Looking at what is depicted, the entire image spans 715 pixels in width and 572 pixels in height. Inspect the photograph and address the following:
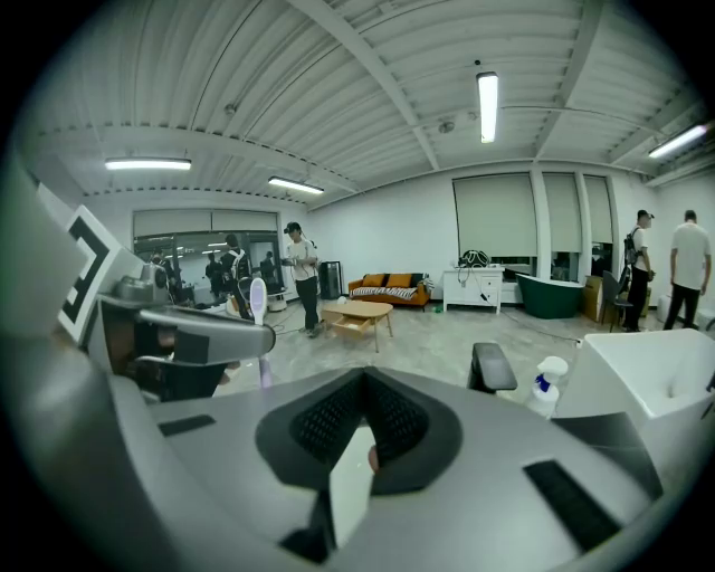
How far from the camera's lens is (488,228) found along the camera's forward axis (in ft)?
8.756

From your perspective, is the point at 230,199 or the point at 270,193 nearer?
the point at 230,199

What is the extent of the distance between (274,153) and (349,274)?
3.096 meters

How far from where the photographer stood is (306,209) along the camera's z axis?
4649 millimetres

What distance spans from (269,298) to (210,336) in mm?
4330

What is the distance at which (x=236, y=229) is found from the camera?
3.334 meters

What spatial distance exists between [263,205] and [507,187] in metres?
5.347

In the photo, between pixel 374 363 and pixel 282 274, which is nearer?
pixel 374 363

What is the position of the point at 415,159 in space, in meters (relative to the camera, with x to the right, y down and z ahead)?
(0.945, -2.316, 2.626)

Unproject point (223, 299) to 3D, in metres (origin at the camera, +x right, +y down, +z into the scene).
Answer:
(-3.265, 0.360, 3.279)

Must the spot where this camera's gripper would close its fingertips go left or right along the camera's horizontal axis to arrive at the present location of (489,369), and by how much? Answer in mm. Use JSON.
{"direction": "right", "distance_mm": 163}

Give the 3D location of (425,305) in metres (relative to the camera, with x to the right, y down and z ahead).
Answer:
(1.208, 0.414, 3.201)

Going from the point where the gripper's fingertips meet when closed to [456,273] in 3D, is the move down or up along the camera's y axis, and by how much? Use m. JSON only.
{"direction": "up", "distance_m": 0.245}

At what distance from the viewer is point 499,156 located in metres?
2.017

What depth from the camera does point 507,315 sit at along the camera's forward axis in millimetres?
2239

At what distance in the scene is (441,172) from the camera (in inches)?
111.11

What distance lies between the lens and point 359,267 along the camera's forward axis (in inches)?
165.08

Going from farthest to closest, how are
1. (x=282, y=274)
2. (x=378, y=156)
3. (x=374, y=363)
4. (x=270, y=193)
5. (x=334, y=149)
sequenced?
(x=282, y=274), (x=270, y=193), (x=378, y=156), (x=334, y=149), (x=374, y=363)

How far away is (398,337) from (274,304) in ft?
9.997

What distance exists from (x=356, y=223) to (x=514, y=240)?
11.154 feet

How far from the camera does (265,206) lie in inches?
144.01

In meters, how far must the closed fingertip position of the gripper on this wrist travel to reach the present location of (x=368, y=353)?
1.850

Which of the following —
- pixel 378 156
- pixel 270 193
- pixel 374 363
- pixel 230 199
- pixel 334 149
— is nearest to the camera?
pixel 374 363

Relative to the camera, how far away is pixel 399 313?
2.947 meters

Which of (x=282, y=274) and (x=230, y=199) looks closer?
(x=230, y=199)

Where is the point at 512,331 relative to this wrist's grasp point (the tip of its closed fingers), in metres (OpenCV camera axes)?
(1.984, 0.570, 1.672)

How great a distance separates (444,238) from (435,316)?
5.117 feet
